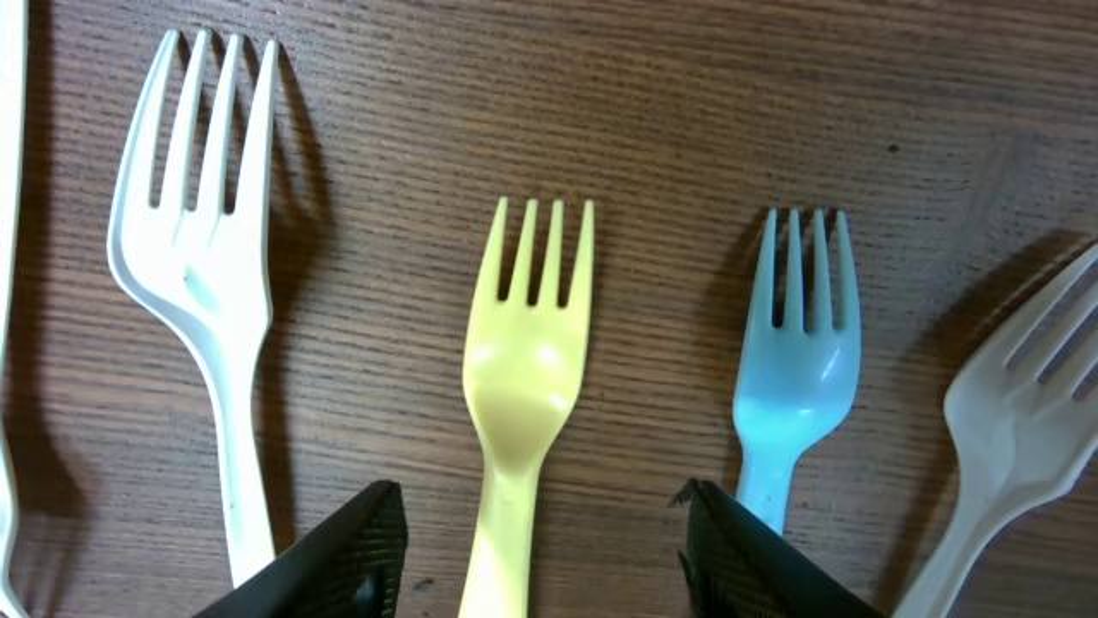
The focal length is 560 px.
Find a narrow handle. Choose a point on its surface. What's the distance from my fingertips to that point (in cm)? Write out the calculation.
Where the fingertips would meet: pixel (544, 507), depth ~ 9.5 cm
Narrow handle: pixel (498, 581), depth ~ 13.9 cm
Forward = object depth - fingertip depth = 13.9 - 9.5 = 4.4 cm
Right of the fingertips ~ -1.2 cm
Down from the fingertips ~ 3.4 cm
Distance = sqrt(forward**2 + right**2 + down**2) = sqrt(4.4**2 + (-1.2)**2 + 3.4**2) = 5.7 cm
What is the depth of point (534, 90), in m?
0.106
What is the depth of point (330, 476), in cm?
13.3
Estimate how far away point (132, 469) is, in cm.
13.2
